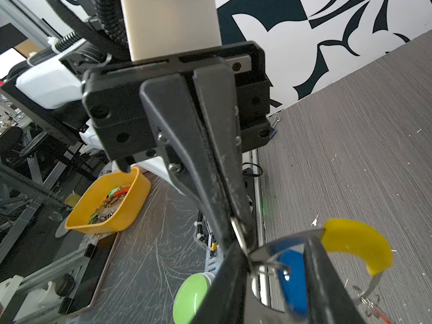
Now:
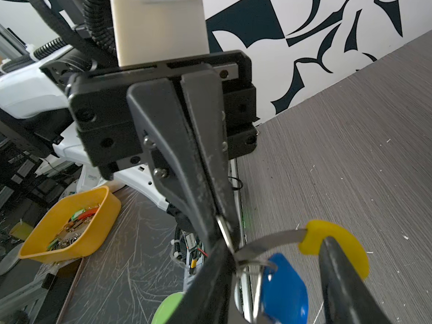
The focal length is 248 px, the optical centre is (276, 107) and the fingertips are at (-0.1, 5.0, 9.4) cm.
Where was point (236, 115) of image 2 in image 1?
[250, 107]
